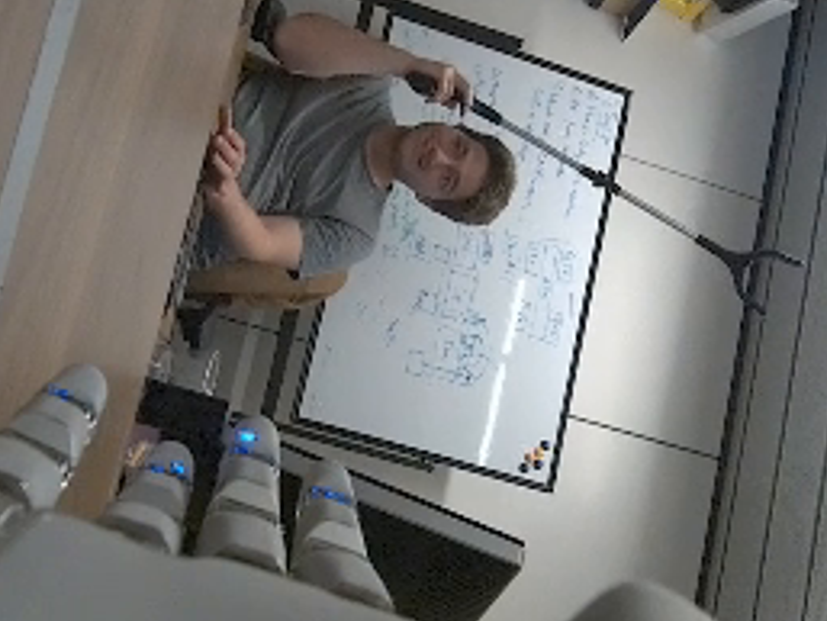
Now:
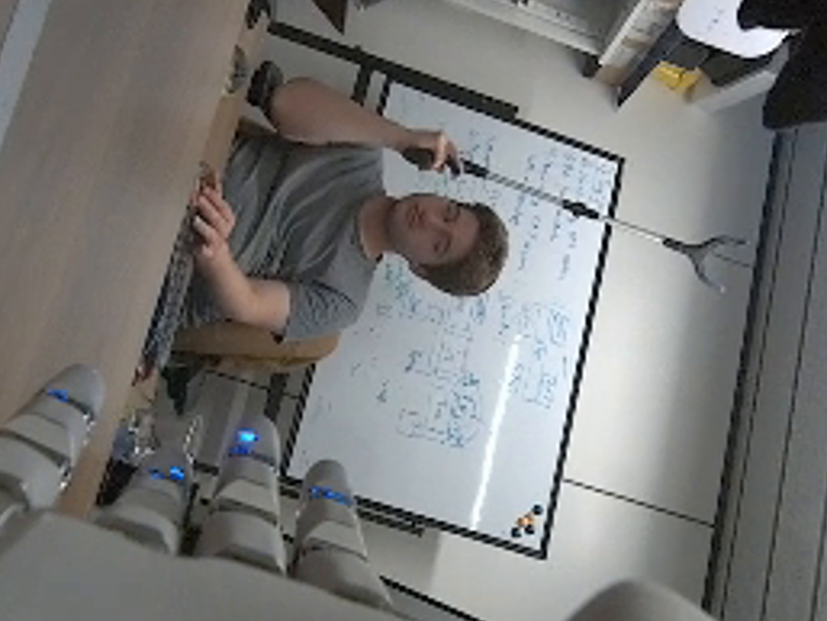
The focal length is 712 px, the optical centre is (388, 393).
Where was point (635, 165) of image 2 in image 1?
[642, 98]
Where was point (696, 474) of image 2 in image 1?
[701, 408]
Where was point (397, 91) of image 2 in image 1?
[400, 25]
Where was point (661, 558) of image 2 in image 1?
[666, 490]
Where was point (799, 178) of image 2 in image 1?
[808, 107]
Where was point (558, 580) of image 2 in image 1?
[564, 512]
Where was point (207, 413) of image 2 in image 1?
[220, 354]
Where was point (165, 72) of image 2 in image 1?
out of view
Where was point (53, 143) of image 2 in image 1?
[104, 55]
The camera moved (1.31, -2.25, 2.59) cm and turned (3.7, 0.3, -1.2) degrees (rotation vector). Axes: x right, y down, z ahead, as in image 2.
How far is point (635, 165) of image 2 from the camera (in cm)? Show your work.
In image 1: (642, 98)
Lens distortion: small, but non-square pixels can throw off triangulation
Depth by eye ≈ 243.3 cm
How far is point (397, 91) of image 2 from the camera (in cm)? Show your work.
In image 1: (400, 25)
Lens distortion: small, but non-square pixels can throw off triangulation
Depth by eye ≈ 208.7 cm
